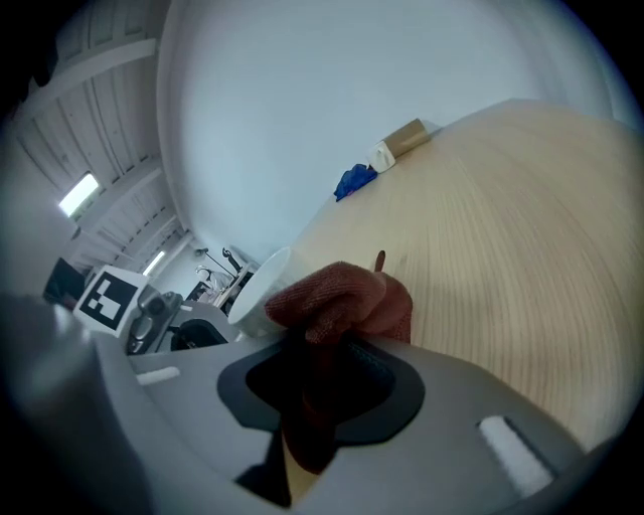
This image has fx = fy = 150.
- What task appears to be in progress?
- The gripper appears to be handling a reddish-brown fabric item at the table.
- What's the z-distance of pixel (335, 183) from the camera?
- It's about 830 mm away.
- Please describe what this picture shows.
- A wide-angle wrist or gripper camera views a light wooden table against a pale wall, with a reddish-brown fabric item at the gripper, a white container beside it, and a blue crumpled item and a tan and white object near the wall.
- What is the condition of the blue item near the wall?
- It appears crumpled.
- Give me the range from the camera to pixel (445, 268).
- Depth: 118 mm.
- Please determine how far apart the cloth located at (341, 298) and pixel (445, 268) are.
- Looks like 107 mm.
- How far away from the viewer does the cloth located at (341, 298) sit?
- About 88 mm from the camera.
